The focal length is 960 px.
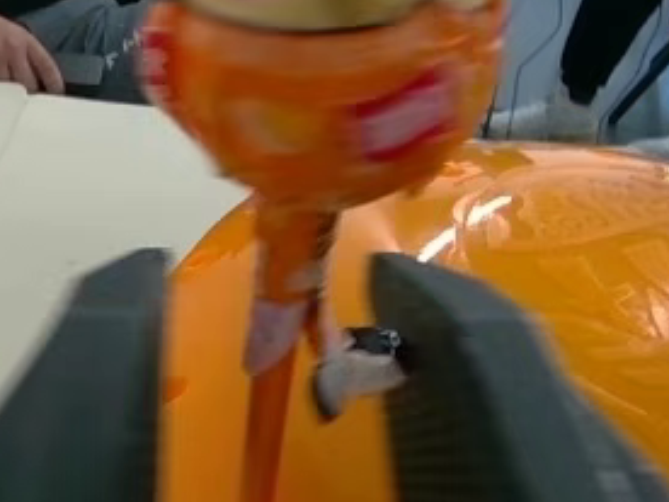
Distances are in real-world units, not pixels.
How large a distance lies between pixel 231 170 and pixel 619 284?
0.314ft

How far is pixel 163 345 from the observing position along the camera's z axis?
81mm

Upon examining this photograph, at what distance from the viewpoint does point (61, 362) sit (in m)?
0.074

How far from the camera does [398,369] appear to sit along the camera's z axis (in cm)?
9.2

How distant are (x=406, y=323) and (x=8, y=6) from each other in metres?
0.977

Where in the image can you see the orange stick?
(270, 413)

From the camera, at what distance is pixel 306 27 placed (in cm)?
7.8

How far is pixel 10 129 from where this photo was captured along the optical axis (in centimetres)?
59.5

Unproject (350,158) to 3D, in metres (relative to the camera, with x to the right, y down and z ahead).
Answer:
(0.001, -0.008, 0.085)

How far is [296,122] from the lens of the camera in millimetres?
83

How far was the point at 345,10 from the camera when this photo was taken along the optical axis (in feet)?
0.251

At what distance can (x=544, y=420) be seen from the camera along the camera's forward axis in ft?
0.234

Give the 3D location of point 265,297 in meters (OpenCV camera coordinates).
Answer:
(-0.007, 0.005, 0.099)

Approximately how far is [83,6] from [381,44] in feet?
3.289
